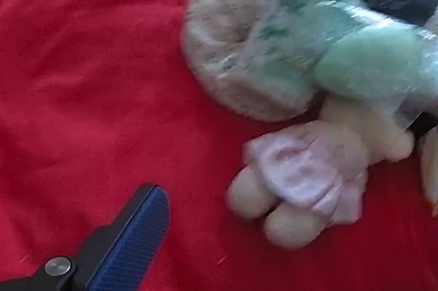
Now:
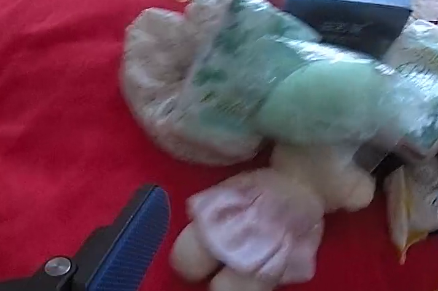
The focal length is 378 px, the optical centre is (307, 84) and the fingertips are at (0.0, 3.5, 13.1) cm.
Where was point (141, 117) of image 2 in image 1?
[201, 73]
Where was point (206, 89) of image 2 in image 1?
[270, 43]
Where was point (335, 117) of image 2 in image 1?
[383, 73]
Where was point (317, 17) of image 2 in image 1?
out of view
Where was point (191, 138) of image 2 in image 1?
[253, 87]
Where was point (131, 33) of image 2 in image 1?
out of view
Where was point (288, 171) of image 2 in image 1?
[338, 121]
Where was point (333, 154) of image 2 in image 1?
[378, 109]
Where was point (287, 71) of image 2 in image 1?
[342, 33]
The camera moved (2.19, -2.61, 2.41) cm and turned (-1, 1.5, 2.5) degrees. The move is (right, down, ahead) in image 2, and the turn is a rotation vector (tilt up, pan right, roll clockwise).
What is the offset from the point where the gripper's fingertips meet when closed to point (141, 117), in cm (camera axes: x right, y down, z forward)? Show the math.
In image 1: (201, 73)
Lens distortion: too large to triangulate
Depth ~ 19.5 cm
Right of the camera ~ -9.2 cm
Down from the camera ~ 1.8 cm
From the fingertips = (right, down, depth) - fingertips = (-9.2, 1.8, 19.5) - (0.0, 3.5, 13.1) = (-9.2, -1.7, 6.4) cm
Would the fingertips close on that exact spot? no
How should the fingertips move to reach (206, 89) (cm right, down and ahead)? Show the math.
In image 1: (270, 43)
Lens distortion: small
With the camera's turn undone = (270, 43) rotated by (1, -1.5, -2.5) degrees = (258, 38)
Parallax in x = 258 - 206 = 52 px
Pixels from centre = 258 - 307 = -49 px
Depth = (focal length * move right - pixels from centre * move ahead) / parallax = (378 * 2.19 - (-49) * 2.41) / 52 = (827.82 - (-118.09)) / 52 = 945.91 / 52 = 18.2 cm
Right of the camera = (x - centre x) * depth / focal length = (206 - 307) * 18.2 / 378 = -4.9 cm
Down from the camera = (y - centre y) * depth / focal length = (89 - 84) * 18.2 / 378 = 0.2 cm
From the fingertips = (right, down, depth) - fingertips = (-4.9, 0.2, 18.2) - (0.0, 3.5, 13.1) = (-4.9, -3.3, 5.1) cm
Would the fingertips close on that exact spot? no
